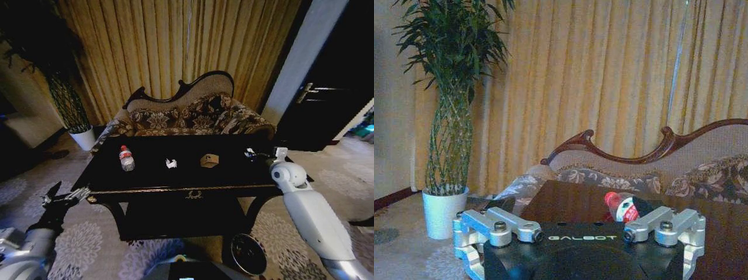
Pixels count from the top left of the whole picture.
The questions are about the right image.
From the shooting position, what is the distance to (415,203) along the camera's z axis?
232.2cm

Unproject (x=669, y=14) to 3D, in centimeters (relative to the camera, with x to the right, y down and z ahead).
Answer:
(95.3, -109.7, 216.4)

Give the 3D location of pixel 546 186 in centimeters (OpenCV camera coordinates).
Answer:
(-3.9, 12.4, 65.3)

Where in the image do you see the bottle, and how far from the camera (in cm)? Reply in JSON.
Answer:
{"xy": [623, 208], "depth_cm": 43.7}

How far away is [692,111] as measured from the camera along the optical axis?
7.341 ft

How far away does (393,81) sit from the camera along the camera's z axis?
2232 millimetres

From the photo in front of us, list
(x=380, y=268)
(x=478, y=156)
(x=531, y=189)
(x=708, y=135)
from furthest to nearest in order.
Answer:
(x=478, y=156) > (x=708, y=135) > (x=380, y=268) > (x=531, y=189)

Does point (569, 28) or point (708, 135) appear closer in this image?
point (708, 135)

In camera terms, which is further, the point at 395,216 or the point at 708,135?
the point at 395,216

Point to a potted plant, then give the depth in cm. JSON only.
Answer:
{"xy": [448, 114], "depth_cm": 177.2}

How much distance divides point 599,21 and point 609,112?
83.3 cm

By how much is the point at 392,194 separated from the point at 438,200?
0.954 meters

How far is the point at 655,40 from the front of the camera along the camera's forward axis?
7.203 ft

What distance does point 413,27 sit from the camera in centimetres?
161.2

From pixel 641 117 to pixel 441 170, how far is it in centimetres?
176.0

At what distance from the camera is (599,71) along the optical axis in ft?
7.453

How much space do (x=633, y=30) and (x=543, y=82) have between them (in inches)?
36.48

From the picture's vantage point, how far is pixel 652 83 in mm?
2220

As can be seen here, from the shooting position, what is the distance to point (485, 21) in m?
1.827
